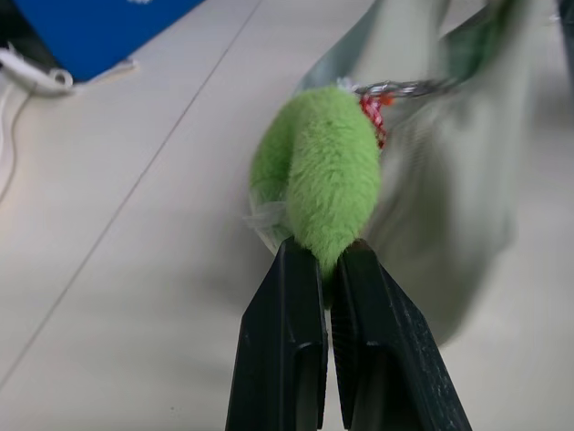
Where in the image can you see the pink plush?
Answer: I can't see the pink plush here.
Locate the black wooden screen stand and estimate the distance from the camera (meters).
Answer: I can't answer that: there isn't a black wooden screen stand in the photo.
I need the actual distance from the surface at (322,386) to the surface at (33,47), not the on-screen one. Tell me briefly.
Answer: The Euclidean distance from the surface at (322,386) to the surface at (33,47) measures 0.460 meters.
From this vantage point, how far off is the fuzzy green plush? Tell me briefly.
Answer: Along the camera's viewing axis, the fuzzy green plush is 0.077 meters out.
